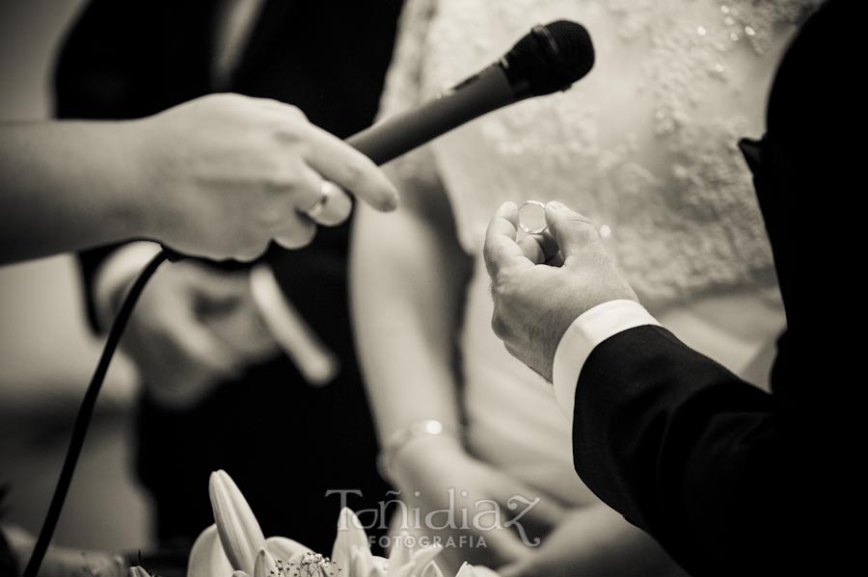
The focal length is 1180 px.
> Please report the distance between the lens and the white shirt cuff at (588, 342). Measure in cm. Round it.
70
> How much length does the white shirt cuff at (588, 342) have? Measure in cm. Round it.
7
